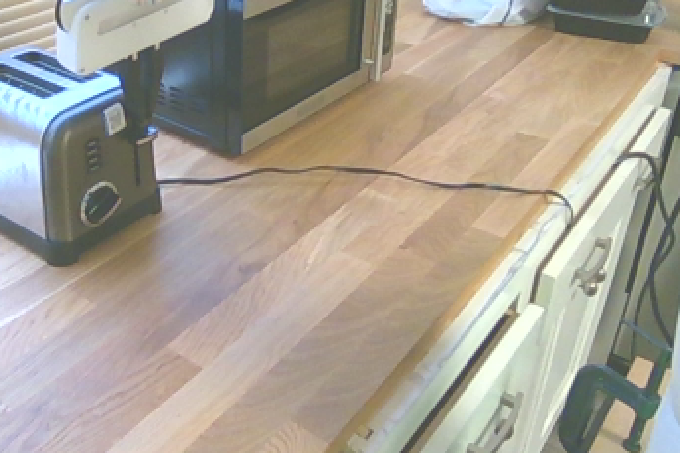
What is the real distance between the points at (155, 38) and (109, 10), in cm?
7.9
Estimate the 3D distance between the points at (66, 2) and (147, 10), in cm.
9.9
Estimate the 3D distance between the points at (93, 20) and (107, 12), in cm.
1.8
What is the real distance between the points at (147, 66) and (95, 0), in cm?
13.2
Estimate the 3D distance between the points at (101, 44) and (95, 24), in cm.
2.3
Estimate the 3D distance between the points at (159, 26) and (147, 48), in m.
0.034
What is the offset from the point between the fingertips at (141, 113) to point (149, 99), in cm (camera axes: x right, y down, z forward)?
1.0, -1.6, -0.7
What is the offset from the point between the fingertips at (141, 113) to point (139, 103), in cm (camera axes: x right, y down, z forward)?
0.1, -1.0, -2.7
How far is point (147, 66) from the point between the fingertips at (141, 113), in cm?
6.1
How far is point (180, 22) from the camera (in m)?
0.880
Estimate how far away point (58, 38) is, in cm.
79.5
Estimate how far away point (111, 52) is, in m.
0.821
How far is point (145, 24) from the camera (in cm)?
84.0
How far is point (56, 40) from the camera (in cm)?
79.9
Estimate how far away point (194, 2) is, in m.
0.883
